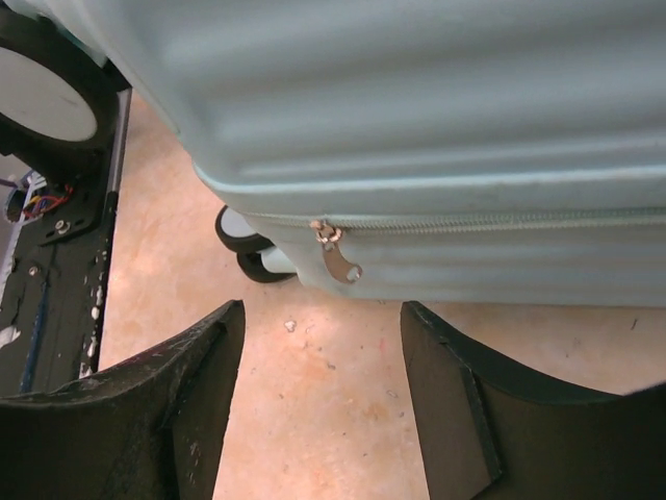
what is distance of the surface at (458, 250) to the camera
[inches]
=> 7.3 inches.
Is the distance from the camera to the surface at (186, 334) smaller than the distance from the camera to the surface at (393, 317)? Answer yes or no.
=> Yes.
Of the surface at (562, 286) and the surface at (363, 317), is the latter farther from the camera? Answer yes or no.
=> Yes.
